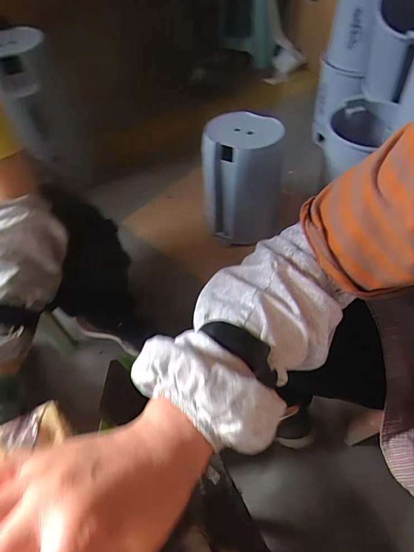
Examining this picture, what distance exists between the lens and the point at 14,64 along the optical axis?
1.14m

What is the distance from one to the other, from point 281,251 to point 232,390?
15.0cm

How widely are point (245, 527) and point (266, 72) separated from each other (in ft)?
6.28

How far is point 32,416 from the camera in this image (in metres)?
0.25

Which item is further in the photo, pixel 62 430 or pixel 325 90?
pixel 325 90

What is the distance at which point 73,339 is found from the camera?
101.6 cm

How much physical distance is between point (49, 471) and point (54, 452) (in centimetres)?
1.6

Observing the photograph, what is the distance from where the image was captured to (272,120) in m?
1.01

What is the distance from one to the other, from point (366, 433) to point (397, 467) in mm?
282

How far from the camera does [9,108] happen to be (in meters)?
1.24

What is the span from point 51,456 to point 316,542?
28.45 inches

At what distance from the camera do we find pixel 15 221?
431 millimetres

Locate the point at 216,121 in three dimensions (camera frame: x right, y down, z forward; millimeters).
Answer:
(26, -437, 1020)

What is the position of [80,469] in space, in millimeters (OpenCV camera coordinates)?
(-68, 104, 194)

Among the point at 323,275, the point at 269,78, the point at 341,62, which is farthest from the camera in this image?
the point at 269,78

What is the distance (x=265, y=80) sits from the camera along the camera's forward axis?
1.84m

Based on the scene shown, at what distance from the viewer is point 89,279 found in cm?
67.3

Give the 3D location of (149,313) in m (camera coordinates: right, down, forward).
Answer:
(-0.131, 0.084, 0.818)

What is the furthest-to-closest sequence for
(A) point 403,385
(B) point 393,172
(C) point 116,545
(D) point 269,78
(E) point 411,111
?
(D) point 269,78
(E) point 411,111
(A) point 403,385
(B) point 393,172
(C) point 116,545

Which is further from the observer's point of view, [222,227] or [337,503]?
[222,227]

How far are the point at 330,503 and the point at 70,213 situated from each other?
77.9 cm

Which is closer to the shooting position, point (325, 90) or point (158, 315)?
point (158, 315)

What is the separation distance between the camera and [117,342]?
3.245 feet
